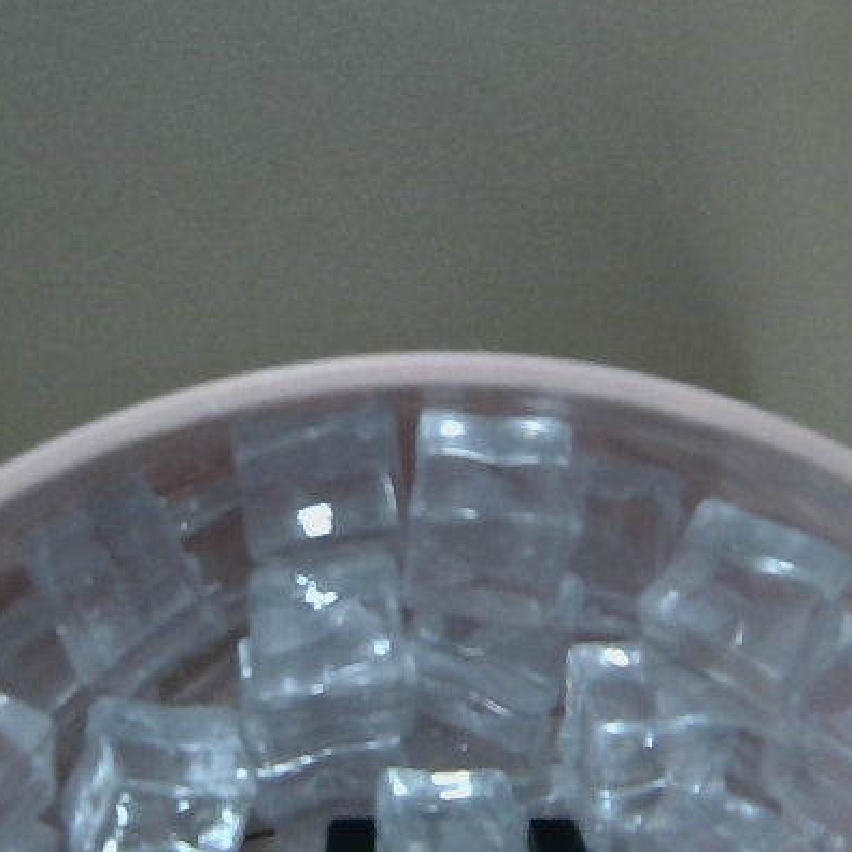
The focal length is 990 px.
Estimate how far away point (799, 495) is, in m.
0.12
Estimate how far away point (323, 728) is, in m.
0.15
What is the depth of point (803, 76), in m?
0.21
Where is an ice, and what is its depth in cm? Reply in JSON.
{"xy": [162, 782], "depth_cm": 15.4}
